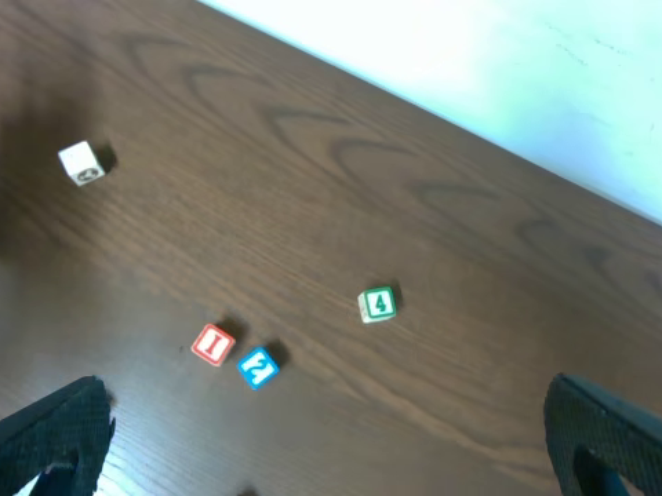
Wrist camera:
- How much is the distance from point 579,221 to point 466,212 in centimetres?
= 14.5
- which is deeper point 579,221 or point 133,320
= point 579,221
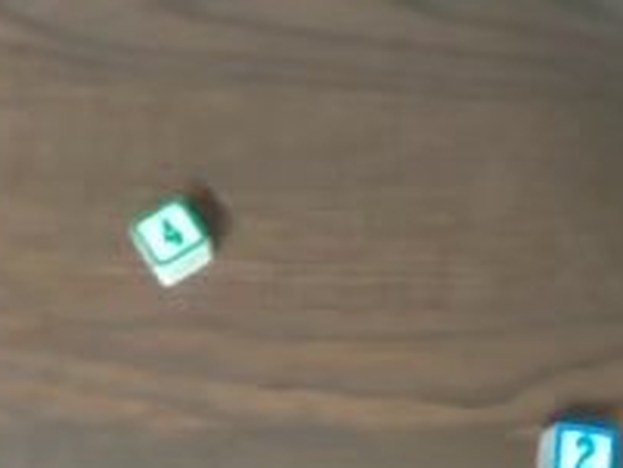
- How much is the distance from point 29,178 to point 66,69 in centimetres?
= 6.8
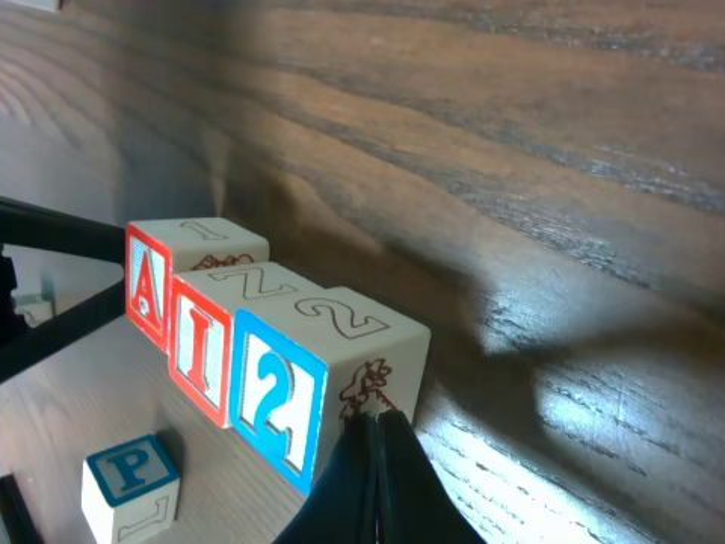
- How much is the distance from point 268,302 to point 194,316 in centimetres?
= 2.2
